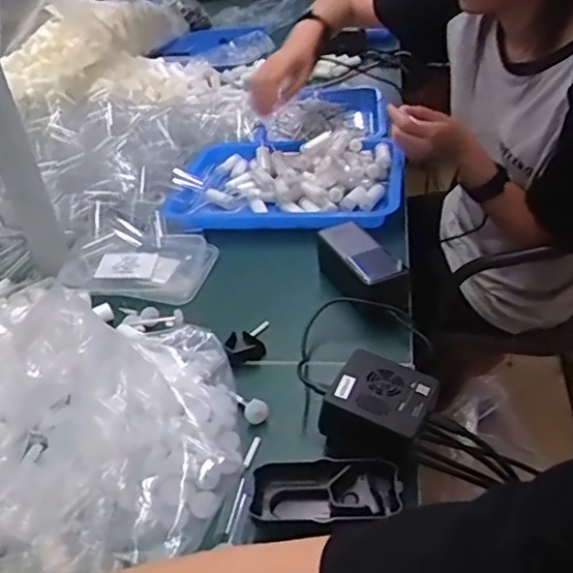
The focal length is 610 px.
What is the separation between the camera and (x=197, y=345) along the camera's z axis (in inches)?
24.08

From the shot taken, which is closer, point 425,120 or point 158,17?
point 425,120

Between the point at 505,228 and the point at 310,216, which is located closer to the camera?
the point at 310,216

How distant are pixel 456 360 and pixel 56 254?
0.780 m

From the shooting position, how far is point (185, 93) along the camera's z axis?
132.5cm

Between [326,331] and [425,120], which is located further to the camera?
[425,120]

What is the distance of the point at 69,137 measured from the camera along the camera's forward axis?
89.8 centimetres

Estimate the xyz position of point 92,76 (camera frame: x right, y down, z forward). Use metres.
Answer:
(-0.385, -0.418, 1.216)

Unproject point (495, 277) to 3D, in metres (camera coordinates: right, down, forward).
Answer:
(0.368, -0.015, 1.075)

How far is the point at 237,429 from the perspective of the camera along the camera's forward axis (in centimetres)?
54.0

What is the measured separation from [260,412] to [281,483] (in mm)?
86

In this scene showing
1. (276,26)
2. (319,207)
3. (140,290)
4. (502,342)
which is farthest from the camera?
(276,26)

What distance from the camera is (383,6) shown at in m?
1.063

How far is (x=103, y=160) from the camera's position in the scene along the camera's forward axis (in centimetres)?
90.4

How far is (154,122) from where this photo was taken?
984 millimetres

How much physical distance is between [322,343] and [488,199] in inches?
17.95

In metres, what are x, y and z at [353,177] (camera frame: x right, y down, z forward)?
(0.097, -0.159, 0.890)

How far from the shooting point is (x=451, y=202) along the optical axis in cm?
127.9

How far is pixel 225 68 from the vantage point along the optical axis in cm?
144.1

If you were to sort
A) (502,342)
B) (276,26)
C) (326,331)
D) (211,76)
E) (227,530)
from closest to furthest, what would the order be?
1. (227,530)
2. (326,331)
3. (502,342)
4. (211,76)
5. (276,26)

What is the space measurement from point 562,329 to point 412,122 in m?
0.520

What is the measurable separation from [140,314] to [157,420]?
0.189 metres

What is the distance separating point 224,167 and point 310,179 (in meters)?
0.161
